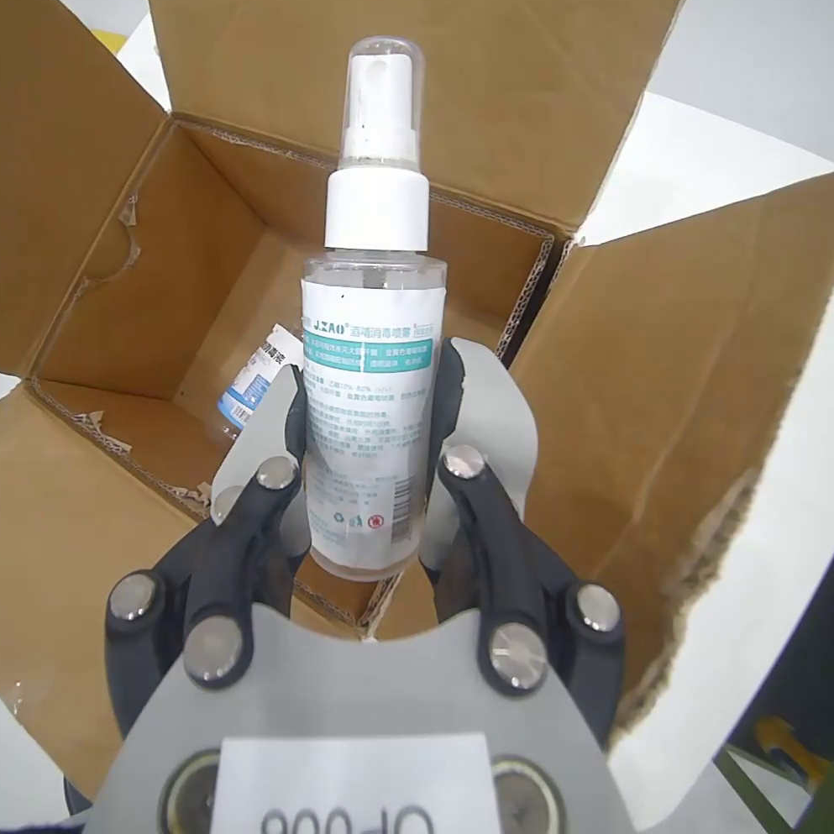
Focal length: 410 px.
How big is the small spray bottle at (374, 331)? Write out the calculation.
Actual size ~ 15.2 cm
Opposite edges: (374, 38), (374, 579)
Size in the image = 579 - 38 = 541 px
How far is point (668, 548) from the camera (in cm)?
10.5
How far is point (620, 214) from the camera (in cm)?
35.7
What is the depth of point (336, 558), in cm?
12.5
